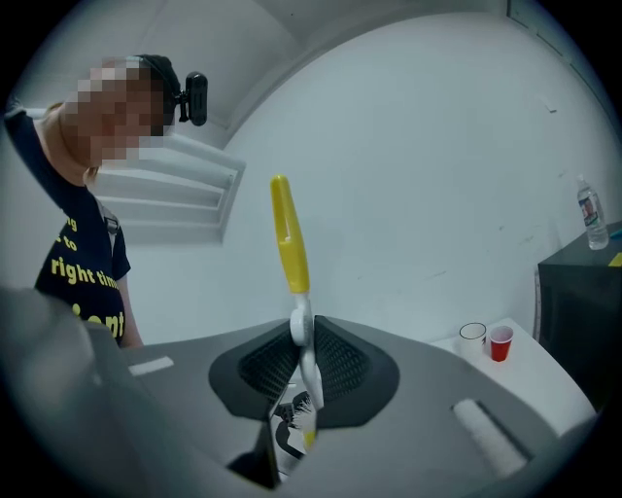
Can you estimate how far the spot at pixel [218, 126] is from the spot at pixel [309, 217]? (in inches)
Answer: 71.4 in
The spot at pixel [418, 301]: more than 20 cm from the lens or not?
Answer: yes
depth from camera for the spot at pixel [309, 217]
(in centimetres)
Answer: 65.6 cm
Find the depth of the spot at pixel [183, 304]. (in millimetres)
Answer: 807 mm
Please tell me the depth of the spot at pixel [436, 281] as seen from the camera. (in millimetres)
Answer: 395 mm
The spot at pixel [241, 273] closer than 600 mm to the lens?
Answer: no
